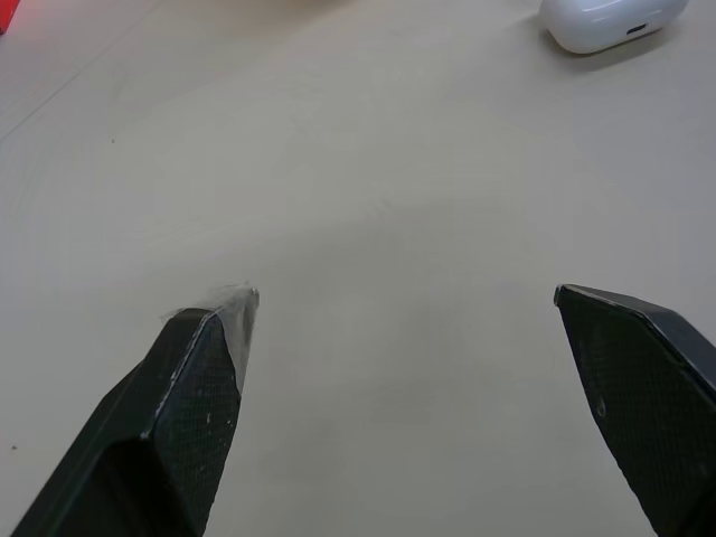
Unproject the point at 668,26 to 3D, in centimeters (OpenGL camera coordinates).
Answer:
(13.9, 10.7, -18.8)

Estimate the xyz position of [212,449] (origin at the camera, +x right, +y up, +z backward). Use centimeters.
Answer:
(-2.3, -2.9, -7.2)

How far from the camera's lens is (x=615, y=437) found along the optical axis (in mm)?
77

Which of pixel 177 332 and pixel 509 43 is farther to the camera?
pixel 509 43

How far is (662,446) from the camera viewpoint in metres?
0.066

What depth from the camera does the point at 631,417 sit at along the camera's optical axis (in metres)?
0.073

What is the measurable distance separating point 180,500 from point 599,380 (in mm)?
75

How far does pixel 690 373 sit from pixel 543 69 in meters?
0.174

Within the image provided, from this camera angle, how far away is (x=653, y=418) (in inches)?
2.68

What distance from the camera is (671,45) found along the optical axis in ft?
0.601

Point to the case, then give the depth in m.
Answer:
(613, 19), 0.172 m

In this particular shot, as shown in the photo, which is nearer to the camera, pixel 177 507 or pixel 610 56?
pixel 177 507

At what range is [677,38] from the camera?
7.23 inches

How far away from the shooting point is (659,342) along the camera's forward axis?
0.220 feet

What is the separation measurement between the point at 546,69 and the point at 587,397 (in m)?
0.162

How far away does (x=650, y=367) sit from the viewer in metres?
0.069
